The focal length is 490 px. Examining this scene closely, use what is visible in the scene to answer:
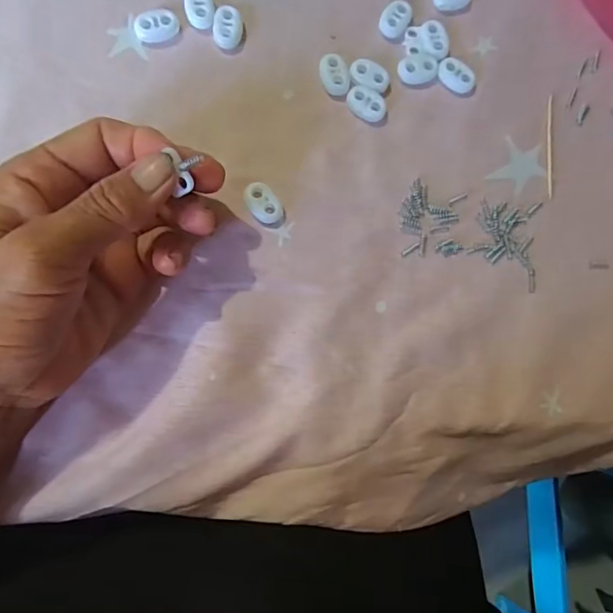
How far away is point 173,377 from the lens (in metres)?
0.236

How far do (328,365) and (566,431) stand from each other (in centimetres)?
13.3

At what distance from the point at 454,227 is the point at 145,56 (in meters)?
0.186

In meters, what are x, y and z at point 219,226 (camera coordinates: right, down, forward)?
(-0.044, -0.041, 0.248)

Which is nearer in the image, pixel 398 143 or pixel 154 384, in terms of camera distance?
pixel 154 384

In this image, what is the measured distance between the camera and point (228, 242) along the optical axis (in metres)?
0.248

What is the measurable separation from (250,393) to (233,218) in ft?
0.289

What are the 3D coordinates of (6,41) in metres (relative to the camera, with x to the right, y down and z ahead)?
(-0.150, -0.133, 0.246)

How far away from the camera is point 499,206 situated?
26.7 cm

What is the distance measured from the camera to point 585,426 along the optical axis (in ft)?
0.853

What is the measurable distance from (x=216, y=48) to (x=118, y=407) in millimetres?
191

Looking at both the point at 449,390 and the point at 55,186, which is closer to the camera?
the point at 55,186

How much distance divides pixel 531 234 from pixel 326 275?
0.116m

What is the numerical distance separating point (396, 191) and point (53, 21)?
0.197 meters

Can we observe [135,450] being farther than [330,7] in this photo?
No

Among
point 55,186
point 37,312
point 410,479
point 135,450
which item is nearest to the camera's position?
point 37,312

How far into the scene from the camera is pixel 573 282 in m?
0.267

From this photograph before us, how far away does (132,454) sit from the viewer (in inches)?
9.01

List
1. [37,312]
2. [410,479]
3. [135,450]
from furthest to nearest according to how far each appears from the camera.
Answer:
[410,479], [135,450], [37,312]

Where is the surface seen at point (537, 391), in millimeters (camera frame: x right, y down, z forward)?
(121, 45, 257)

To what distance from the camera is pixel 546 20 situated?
0.282 meters

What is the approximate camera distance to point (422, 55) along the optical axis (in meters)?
0.270

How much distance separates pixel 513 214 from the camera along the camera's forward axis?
26.7cm
